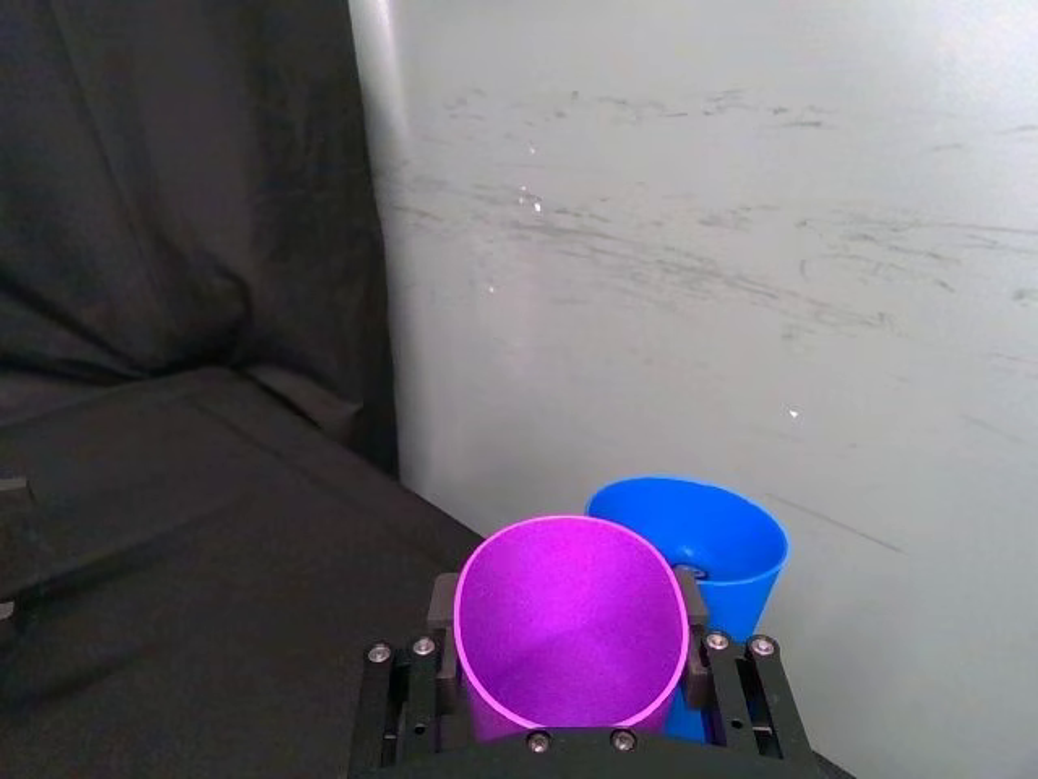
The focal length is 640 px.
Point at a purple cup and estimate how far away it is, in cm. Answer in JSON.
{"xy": [563, 591], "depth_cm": 16.4}
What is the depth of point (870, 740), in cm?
60.2
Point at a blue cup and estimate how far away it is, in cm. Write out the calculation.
Pixel: (704, 526)
Edge pixels: (639, 478), (768, 596)
Size in the image = sqrt((768 - 639)^2 + (596 - 478)^2) = 175 px
True size ≈ 7.2 cm
Distance from the camera = focal length * true size / size in the image = 640 * 7.2 / 175 = 26.3 cm
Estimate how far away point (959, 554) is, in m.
0.485
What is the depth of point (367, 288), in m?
0.809
